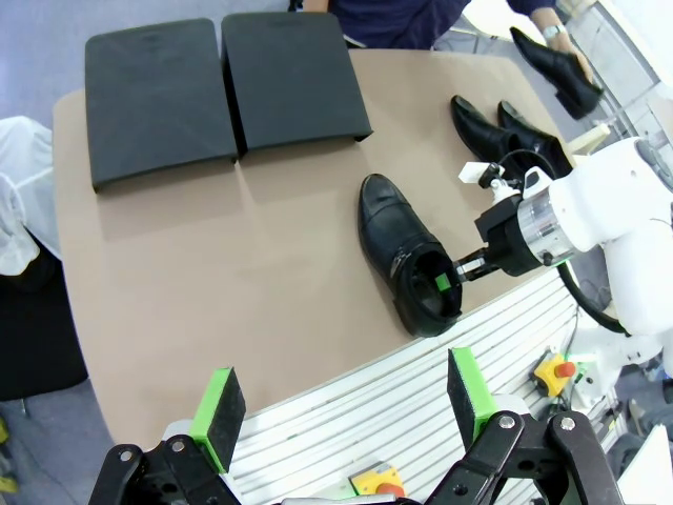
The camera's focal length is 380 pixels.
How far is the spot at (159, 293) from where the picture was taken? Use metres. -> 0.48 metres
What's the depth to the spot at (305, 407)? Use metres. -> 0.63 metres
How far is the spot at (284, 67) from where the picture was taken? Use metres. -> 0.55 metres
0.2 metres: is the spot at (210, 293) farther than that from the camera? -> yes
